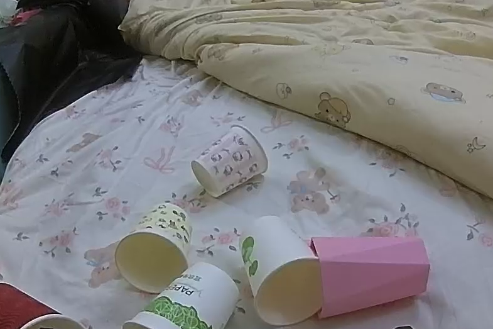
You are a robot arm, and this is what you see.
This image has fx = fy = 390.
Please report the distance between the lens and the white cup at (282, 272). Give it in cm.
Around 29 cm.

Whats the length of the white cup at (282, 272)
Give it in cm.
10 cm, roughly.

